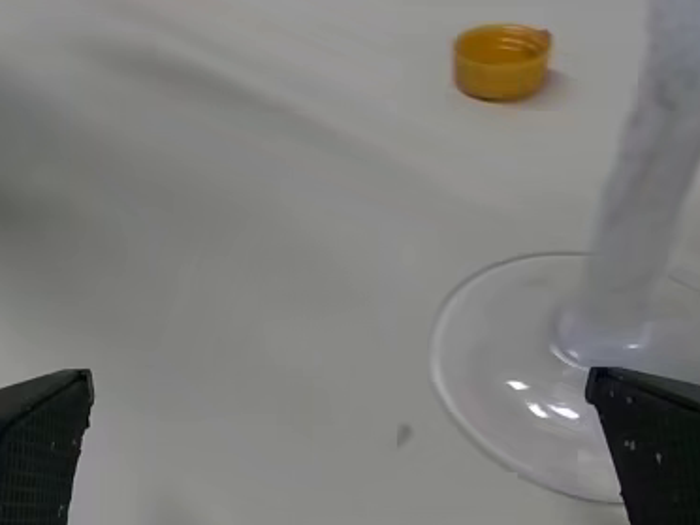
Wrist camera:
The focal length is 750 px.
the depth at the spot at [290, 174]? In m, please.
In camera coordinates, the spot at [290, 174] has a depth of 0.222 m.
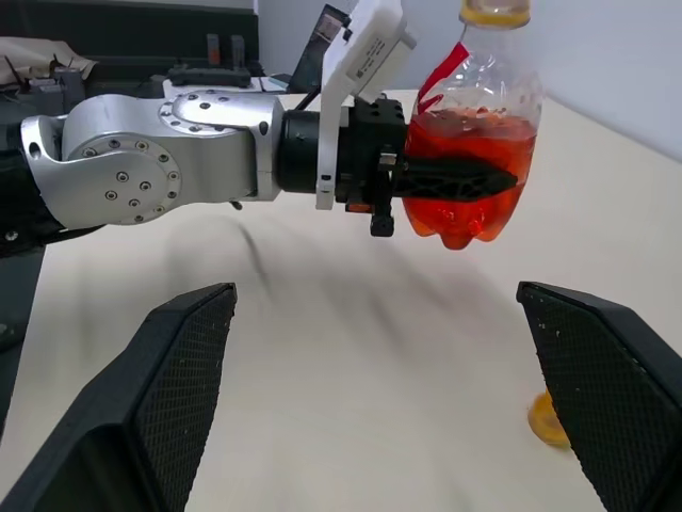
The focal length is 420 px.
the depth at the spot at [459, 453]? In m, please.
In camera coordinates, the spot at [459, 453] has a depth of 0.232 m.
